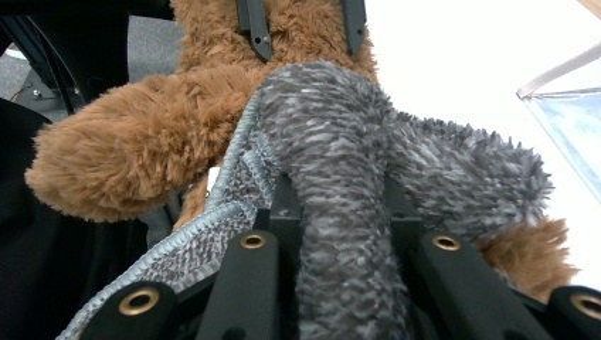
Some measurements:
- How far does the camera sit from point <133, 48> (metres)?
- Depth: 1.391 metres.
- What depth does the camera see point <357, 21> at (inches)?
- Its depth is about 6.6 inches.
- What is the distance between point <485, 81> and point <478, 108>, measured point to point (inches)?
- Approximately 1.8 inches.
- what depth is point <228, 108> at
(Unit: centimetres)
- 14.4 centimetres from the camera.
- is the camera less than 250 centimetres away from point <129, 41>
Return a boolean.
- True
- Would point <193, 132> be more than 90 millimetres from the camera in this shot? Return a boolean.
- True
